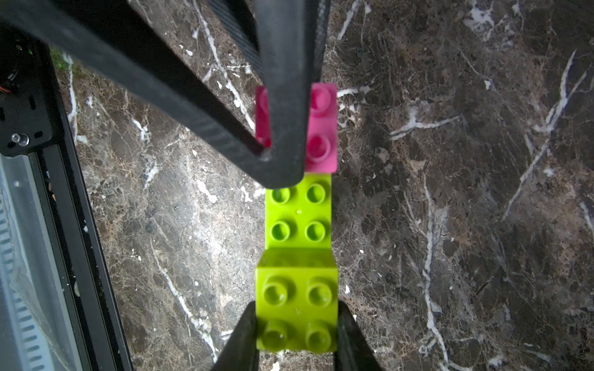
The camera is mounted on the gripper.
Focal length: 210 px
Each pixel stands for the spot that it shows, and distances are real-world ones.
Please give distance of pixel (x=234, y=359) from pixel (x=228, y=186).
18.3 cm.
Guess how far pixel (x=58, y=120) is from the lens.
24.2 cm.
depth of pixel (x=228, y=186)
22.9 cm.
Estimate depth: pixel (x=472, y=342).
21.1 cm.
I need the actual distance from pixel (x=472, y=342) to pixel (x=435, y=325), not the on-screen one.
4.0 cm.
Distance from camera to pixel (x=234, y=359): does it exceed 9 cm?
No.
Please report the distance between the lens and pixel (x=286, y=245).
9.4 cm.
